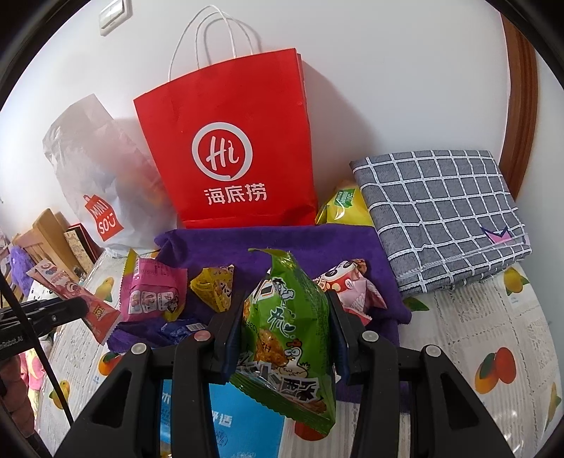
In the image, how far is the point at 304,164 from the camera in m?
0.264

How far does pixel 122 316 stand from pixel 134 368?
203 millimetres

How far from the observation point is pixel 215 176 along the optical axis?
0.918 ft

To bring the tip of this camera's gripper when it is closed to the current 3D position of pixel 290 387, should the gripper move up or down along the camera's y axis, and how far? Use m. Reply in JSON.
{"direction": "down", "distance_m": 0.021}

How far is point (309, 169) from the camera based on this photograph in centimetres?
27.1

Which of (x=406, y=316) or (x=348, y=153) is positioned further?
(x=348, y=153)

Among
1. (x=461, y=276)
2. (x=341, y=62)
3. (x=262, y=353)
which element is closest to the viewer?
(x=262, y=353)

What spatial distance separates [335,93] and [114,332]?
473 mm

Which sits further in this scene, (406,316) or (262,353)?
(406,316)

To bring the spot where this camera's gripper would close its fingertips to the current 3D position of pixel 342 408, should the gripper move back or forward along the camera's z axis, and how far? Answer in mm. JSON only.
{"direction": "forward", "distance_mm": 25}

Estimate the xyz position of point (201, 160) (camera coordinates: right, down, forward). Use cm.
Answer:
(-11.5, -10.7, 26.3)

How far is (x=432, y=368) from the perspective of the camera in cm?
5.2

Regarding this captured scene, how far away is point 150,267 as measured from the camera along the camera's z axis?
0.237 m

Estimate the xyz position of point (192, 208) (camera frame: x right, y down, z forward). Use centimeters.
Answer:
(-15.1, -5.0, 32.4)

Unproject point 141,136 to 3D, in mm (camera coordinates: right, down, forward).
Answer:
(-293, -207, 328)

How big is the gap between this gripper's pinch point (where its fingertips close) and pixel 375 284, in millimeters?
137

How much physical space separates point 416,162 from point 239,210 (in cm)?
30.1

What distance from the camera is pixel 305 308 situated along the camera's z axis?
0.079m

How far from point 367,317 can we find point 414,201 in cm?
20.3

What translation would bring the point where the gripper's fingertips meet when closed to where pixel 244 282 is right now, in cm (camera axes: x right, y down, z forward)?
(-5.8, 2.1, 15.8)

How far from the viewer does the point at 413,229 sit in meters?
0.256

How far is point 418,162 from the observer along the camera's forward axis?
0.300 m

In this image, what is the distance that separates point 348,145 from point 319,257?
20.2 centimetres

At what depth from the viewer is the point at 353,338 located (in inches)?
2.91

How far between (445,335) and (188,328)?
29.7 cm

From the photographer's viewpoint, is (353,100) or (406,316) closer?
(406,316)

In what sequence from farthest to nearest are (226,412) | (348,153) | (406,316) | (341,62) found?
(348,153)
(341,62)
(406,316)
(226,412)
